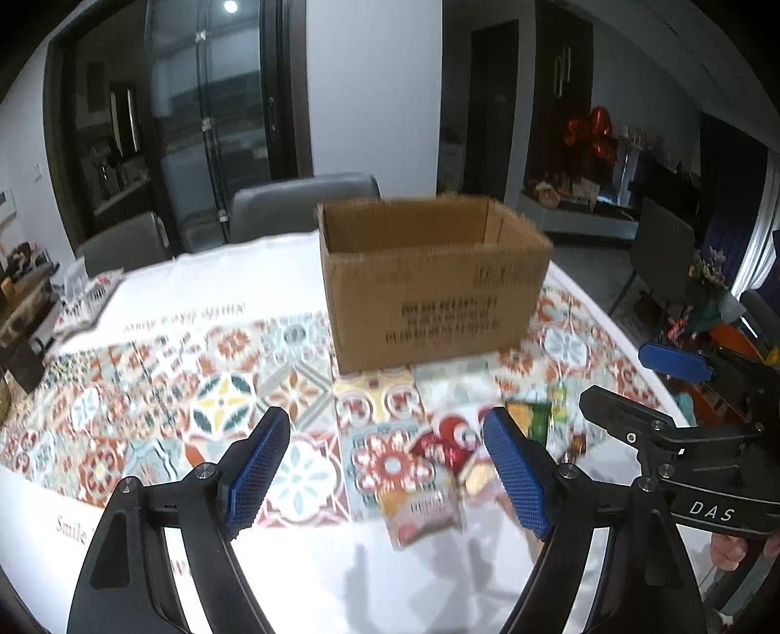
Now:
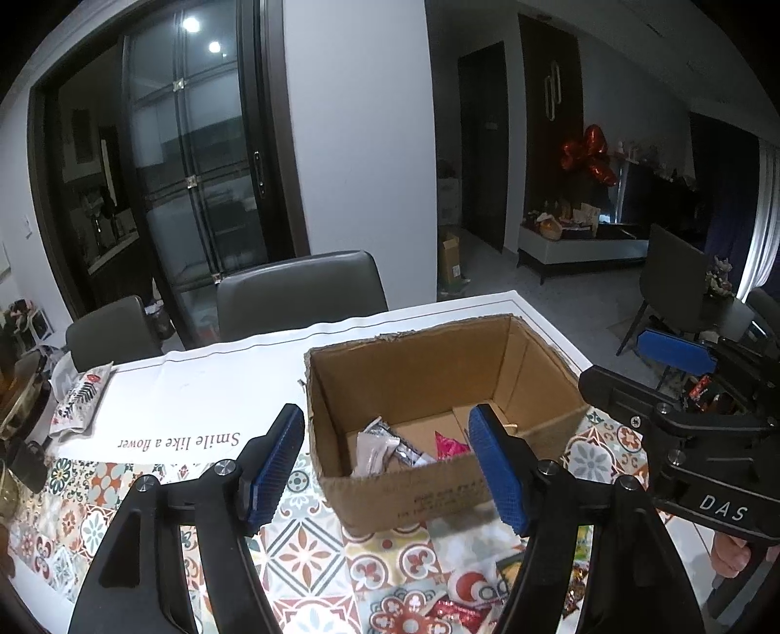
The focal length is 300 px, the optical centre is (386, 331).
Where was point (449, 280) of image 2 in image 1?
hidden
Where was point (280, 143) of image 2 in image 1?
[295, 92]
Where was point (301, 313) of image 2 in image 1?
[307, 222]
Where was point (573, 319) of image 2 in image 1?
hidden
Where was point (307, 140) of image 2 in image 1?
[321, 91]
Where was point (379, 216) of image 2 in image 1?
[382, 164]
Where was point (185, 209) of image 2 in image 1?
[198, 156]
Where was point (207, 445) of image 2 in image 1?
[213, 317]
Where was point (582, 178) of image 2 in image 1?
[585, 157]
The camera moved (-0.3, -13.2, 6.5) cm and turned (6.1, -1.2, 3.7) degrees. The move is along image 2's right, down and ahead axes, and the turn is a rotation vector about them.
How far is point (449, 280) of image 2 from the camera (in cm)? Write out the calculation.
Match in image 1: hidden, so can't triangulate
Depth ≈ 155.2 cm
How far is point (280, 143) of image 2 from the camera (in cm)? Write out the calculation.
Match in image 1: (295, 92)
Lens distortion: too large to triangulate
Depth ≈ 97.2 cm
